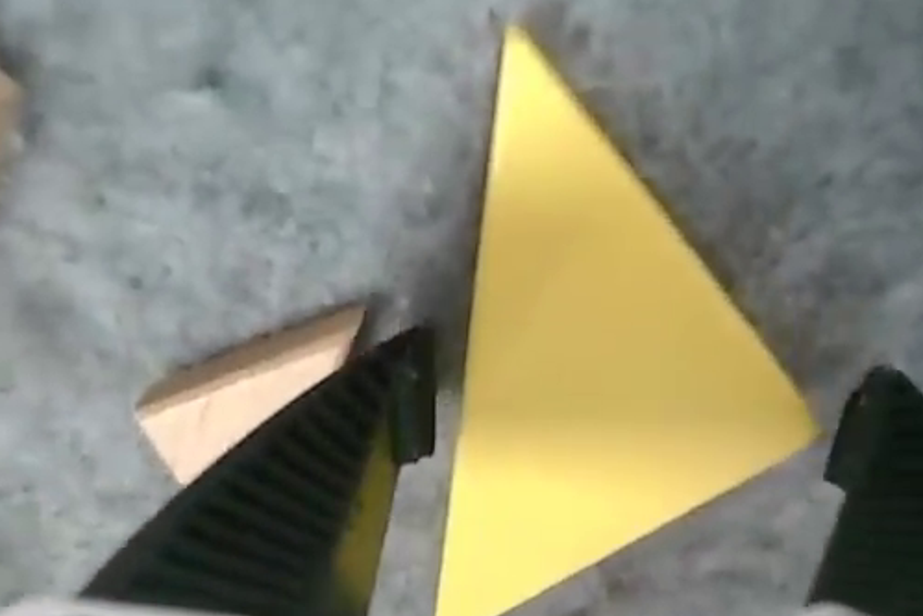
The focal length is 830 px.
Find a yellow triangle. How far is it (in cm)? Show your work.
Location: (624, 398)
Edge pixels: (470, 335), (783, 372)
Size in pixels = √((783 − 470)² + (372 − 335)²) = 315 px
True size ≈ 4.2 cm
Depth = focal length × true size / size in pixels = 830 × 4.2 / 315 = 11.1 cm
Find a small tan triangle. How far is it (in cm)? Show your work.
Location: (200, 411)
Edge pixels: (154, 447), (329, 313)
Size in pixels = √((329 − 154)² + (447 − 313)²) = 220 px
True size ≈ 3.1 cm
Depth = focal length × true size / size in pixels = 830 × 3.1 / 220 = 11.7 cm
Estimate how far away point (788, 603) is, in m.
0.134
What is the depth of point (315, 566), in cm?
8.3
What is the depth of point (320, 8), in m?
0.100
